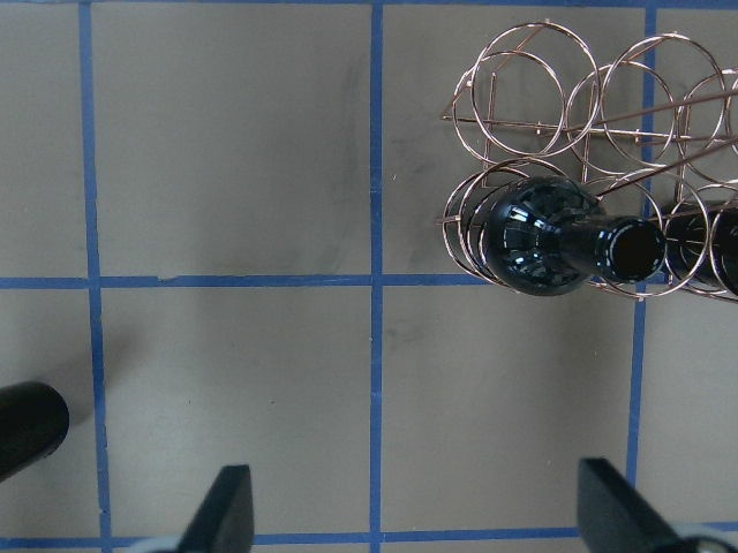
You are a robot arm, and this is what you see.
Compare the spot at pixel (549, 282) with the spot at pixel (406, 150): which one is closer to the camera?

spot at pixel (549, 282)

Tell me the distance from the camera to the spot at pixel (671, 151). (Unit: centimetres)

46.9

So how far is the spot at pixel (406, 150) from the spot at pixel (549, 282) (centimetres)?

20.9

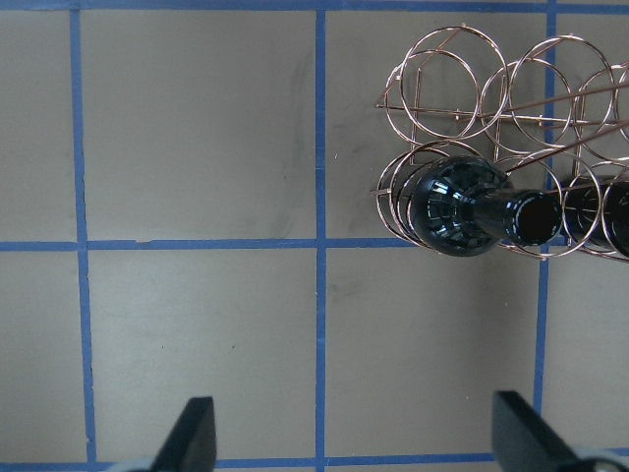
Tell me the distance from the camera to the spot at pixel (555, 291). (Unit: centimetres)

48.7

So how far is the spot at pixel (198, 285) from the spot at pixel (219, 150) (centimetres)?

14.1

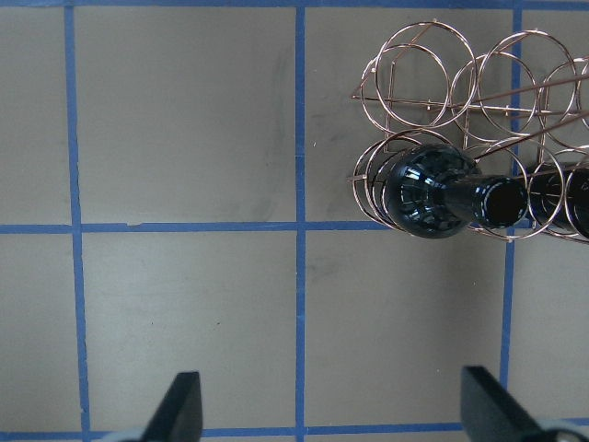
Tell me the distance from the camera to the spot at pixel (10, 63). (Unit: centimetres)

44.6

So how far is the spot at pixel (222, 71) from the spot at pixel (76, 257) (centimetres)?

25.8

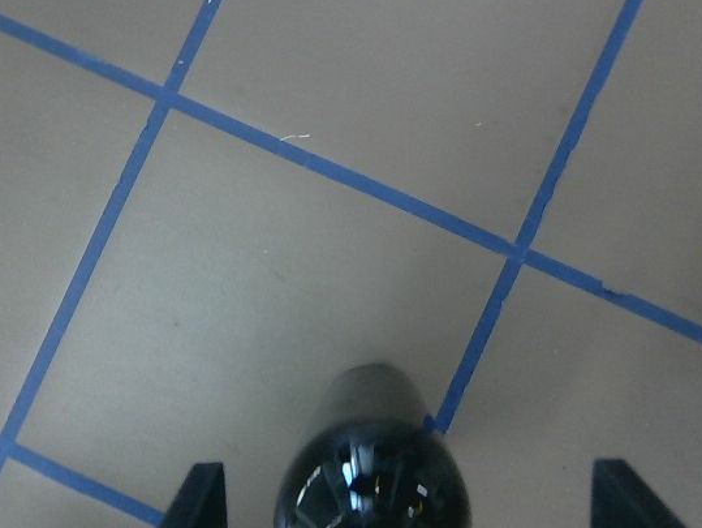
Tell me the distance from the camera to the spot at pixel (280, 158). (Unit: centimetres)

37.9

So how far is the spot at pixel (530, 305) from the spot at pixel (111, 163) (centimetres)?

27.8

